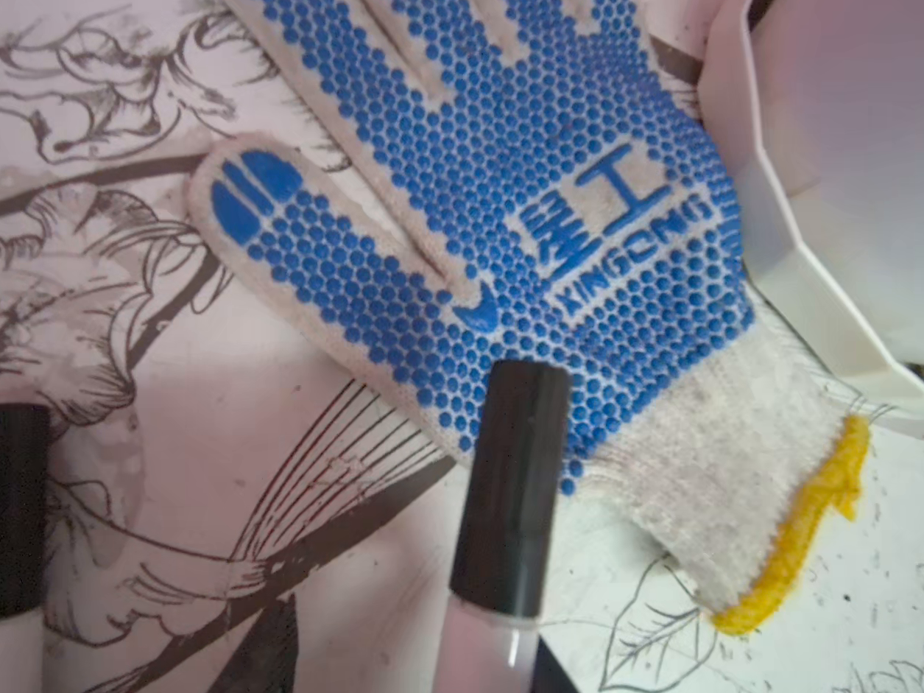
<question>If the image is covered over from the top downward, is the blue-dotted glove hidden before the black pen cap seen at 506,526?</question>
<answer>Yes</answer>
<question>A laser rangefinder at the camera fires one pulse that strikes both the black pen cap seen at 506,526 and the blue-dotted glove. Does the reflection off the black pen cap seen at 506,526 come back earlier?</question>
<answer>Yes</answer>
